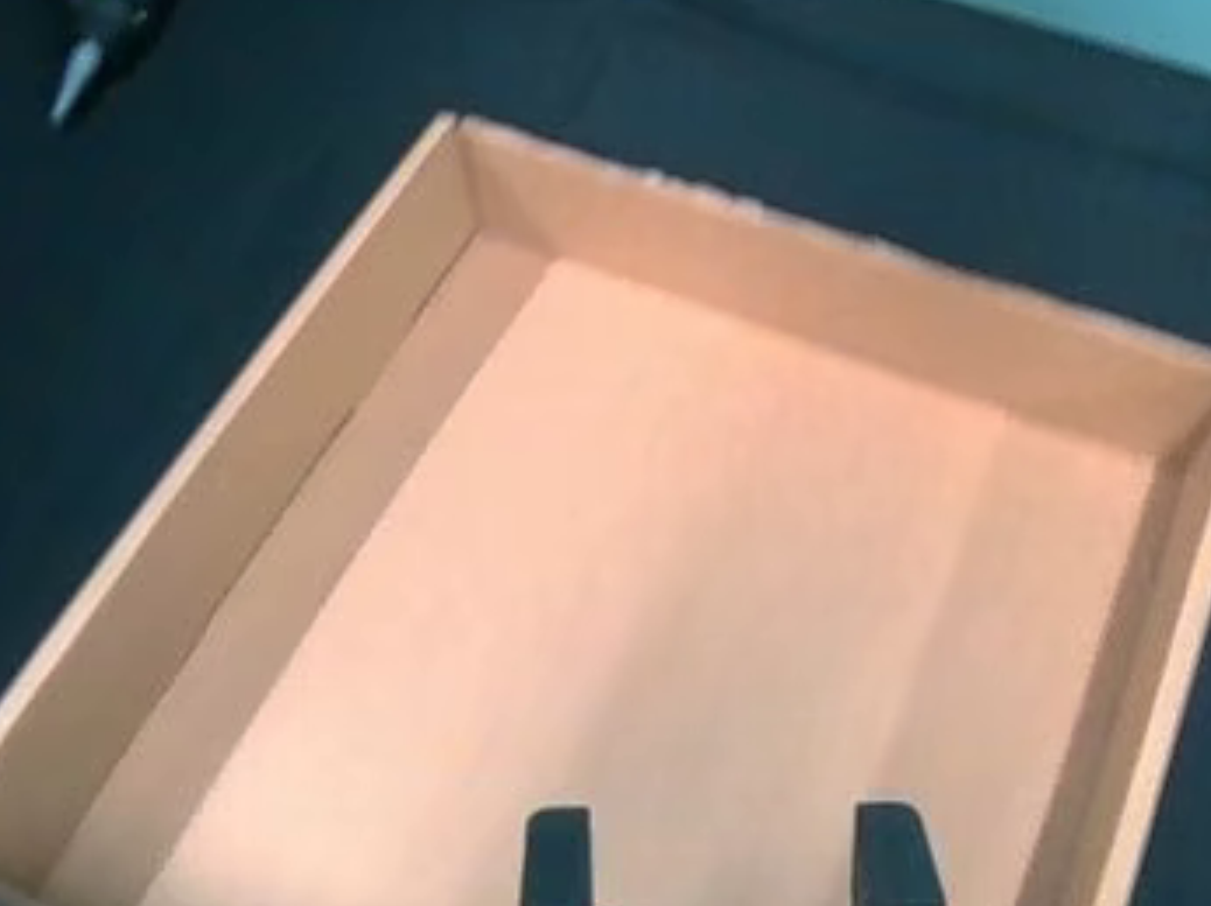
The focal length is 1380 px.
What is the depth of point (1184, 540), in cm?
28.5
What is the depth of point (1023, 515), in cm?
31.7
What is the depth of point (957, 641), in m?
0.300
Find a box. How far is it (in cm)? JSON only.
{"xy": [698, 515], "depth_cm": 32.0}
